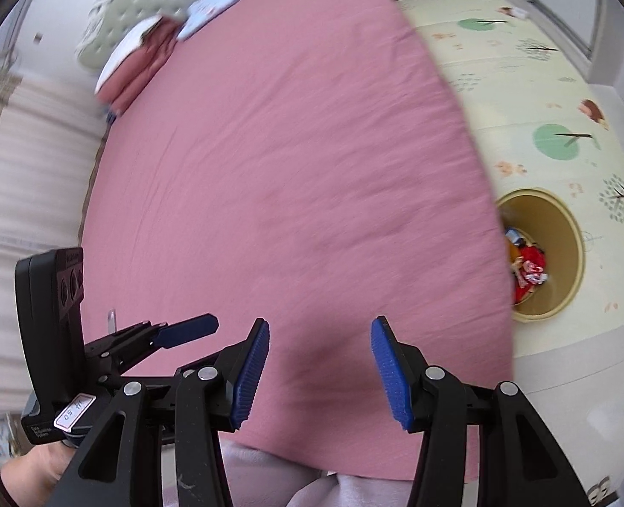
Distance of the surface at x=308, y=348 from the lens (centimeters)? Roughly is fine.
Estimated at 32 centimeters.
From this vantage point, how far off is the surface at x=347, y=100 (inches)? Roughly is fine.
Approximately 14 inches.
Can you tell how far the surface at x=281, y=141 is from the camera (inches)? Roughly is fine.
It's 16 inches away.
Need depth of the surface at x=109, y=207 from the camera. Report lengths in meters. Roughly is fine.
0.87 meters from the camera.
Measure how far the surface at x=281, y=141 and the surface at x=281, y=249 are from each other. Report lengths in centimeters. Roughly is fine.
Best guess: 19 centimeters.
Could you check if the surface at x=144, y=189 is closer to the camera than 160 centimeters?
yep
